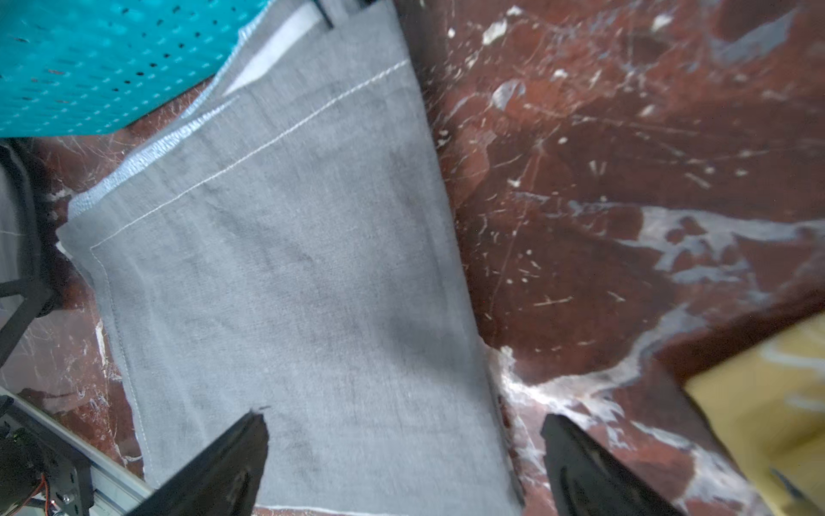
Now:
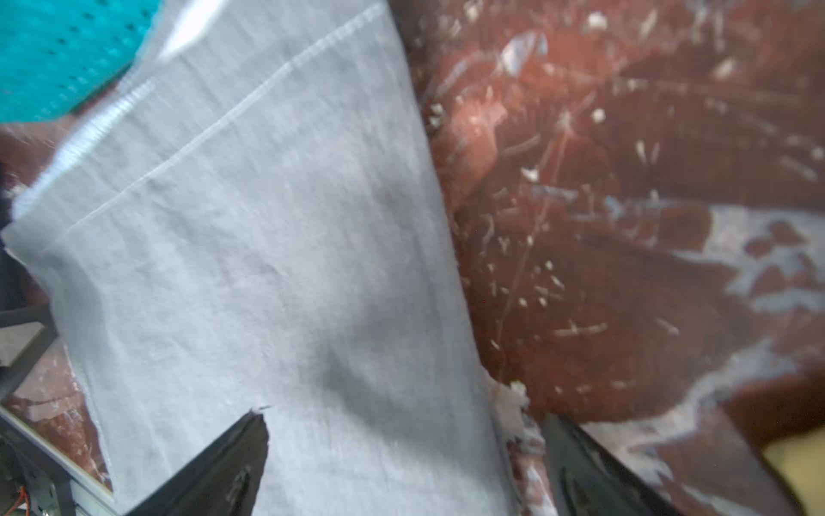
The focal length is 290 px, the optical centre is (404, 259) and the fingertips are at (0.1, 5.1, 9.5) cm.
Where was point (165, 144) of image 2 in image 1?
[224, 156]
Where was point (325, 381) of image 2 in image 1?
[350, 349]
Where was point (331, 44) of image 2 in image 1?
[367, 86]
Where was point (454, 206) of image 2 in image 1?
[457, 207]
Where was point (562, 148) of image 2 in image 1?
[537, 164]
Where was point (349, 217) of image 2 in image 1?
[377, 214]
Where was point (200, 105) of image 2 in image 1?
[259, 127]
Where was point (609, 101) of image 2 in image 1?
[570, 131]
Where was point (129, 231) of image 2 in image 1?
[181, 228]
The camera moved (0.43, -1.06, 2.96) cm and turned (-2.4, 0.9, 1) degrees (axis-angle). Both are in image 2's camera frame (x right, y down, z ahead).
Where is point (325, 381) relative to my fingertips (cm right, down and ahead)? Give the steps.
Same point in image 1: (350, 349)
Lens distortion: small
Without the rotation = (350, 349) rotated by (2.4, -0.9, -1) degrees = (347, 337)
Parallax in y = 337 - 381 = -44 px
Pixels from centre = 337 - 259 = 78 px
Depth = (focal length · move down - pixels from centre · move ahead) / parallax = (290 · (-1.06) - 78 · 2.96) / (-44) = (-307.4 - 230.88) / (-44) = -538.28 / (-44) = 12.2 cm
Right of the camera ≈ -3.3 cm
Down from the camera ≈ 4.8 cm
From the fingertips = (right, down, depth) - fingertips = (-3.3, 4.8, 12.2) - (0.1, 5.1, 9.5) = (-3.4, -0.3, 2.7) cm
Between the fingers? no
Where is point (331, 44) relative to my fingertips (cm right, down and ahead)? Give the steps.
Same point in image 1: (367, 86)
Lens distortion: small
Without the rotation = (367, 86) rotated by (2.4, -0.9, -1) degrees = (358, 69)
Parallax in x = 358 - 331 = 27 px
Pixels from centre = 358 - 404 = -46 px
Depth = (focal length · move right - pixels from centre · move ahead) / parallax = (290 · 0.43 - (-46) · 2.96) / 27 = (124.7 - (-136.16)) / 27 = 260.86 / 27 = 9.7 cm
Right of the camera ≈ -2.5 cm
Down from the camera ≈ -6.7 cm
From the fingertips = (right, down, depth) - fingertips = (-2.5, -6.7, 9.7) - (0.1, 5.1, 9.5) = (-2.6, -11.8, 0.2) cm
Between the fingers? no
